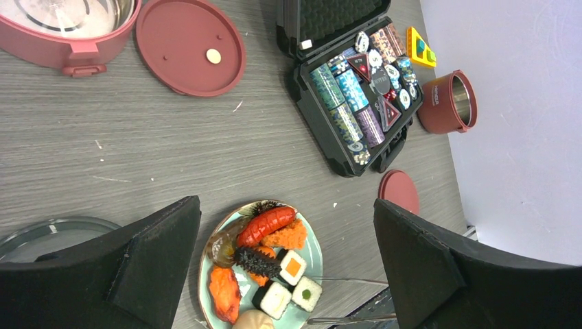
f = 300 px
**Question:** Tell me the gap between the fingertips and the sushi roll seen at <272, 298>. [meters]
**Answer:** 0.289 m

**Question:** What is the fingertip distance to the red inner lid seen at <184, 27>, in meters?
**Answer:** 0.352 m

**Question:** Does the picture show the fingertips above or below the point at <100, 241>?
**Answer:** above

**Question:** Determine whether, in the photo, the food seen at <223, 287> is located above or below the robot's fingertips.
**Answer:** below

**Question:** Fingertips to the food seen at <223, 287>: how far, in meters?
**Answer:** 0.253 m

